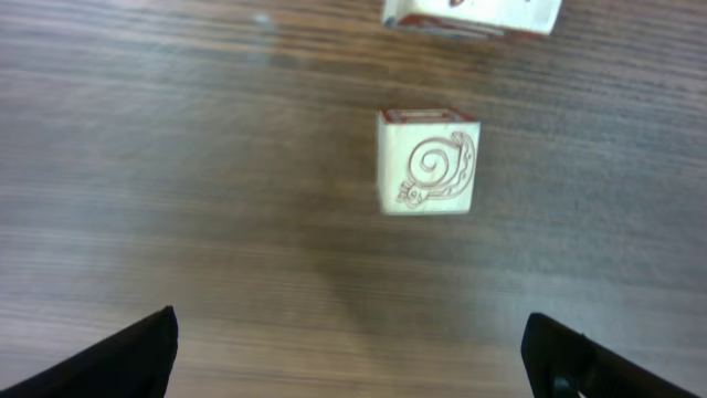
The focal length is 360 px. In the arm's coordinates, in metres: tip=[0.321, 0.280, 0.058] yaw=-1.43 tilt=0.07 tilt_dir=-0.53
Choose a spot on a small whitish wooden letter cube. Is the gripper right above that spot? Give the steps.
Small whitish wooden letter cube: at (428, 138)
Going straight down, the gripper lands at: (343, 223)
Error right in the picture ≈ 0.025 m
Error up in the picture ≈ 0.044 m
Picture right, in the arm's axes = (cos(yaw), sin(yaw)) = (cos(-1.43), sin(-1.43)) = (0.140, -0.990)
Picture up, in the arm's axes = (-sin(yaw), cos(yaw)) = (0.990, 0.140)
Move = error right × picture right + error up × picture up = 0.025 × (0.140, -0.990) + 0.044 × (0.990, 0.140) = (0.047, -0.019) m
New position = tip + move = (0.321, 0.280) + (0.047, -0.019) = (0.368, 0.261) m
Length of the move = √(0.047² + (-0.019)²) = 0.051 m
Lined up (within 0.02 m)? 0.051 ≥ 0.02, so no
